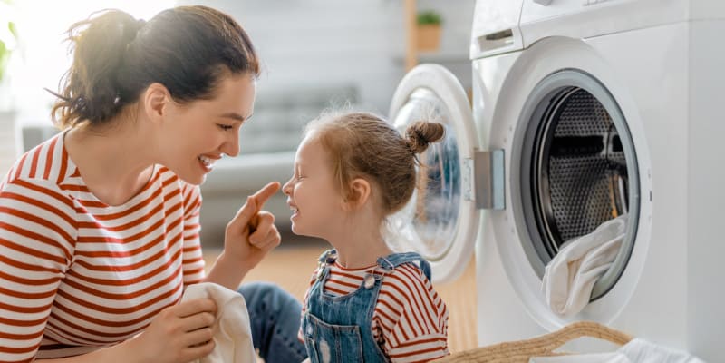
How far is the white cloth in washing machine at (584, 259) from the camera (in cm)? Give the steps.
Endpoints: (622, 215), (559, 316)
Actual size ≈ 19.2 cm
Size in pixels = √((622 - 559)² + (316 - 215)²) = 119 px
Focal length ≈ 720 px
Distance = focal length · actual size / size in pixels = 720 · 19.2 / 119 = 116.2 cm
